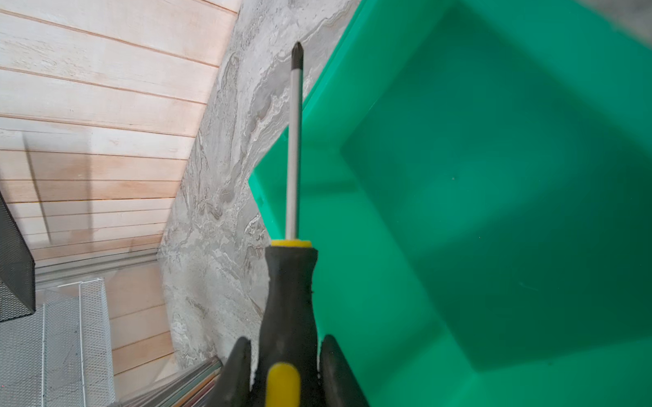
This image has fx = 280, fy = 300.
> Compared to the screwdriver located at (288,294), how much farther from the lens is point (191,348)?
About 468 mm.
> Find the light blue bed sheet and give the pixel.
The camera can't see the light blue bed sheet from here.
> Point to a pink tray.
I can't find the pink tray in this picture.
